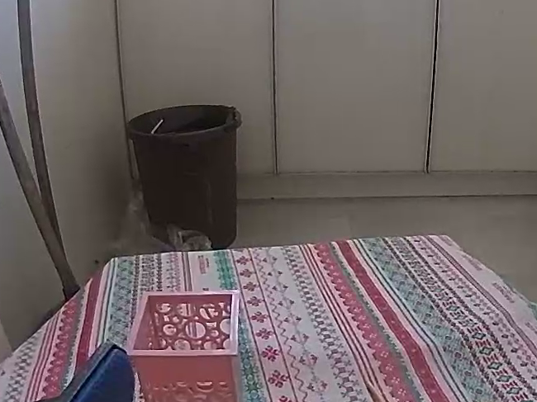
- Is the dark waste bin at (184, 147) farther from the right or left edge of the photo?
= right
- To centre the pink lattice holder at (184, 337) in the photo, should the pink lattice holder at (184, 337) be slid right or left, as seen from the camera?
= right
